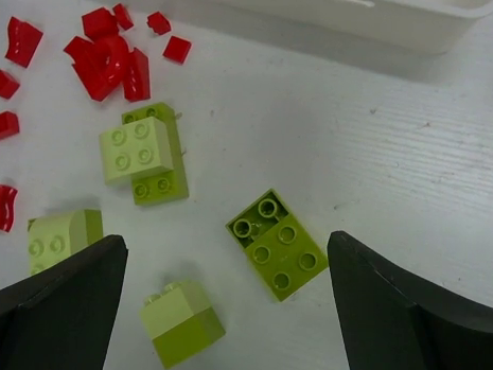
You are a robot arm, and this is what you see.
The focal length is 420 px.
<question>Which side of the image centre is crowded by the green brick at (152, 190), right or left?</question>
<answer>Left</answer>
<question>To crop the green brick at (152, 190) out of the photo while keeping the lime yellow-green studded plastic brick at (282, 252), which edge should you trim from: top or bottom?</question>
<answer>Top</answer>
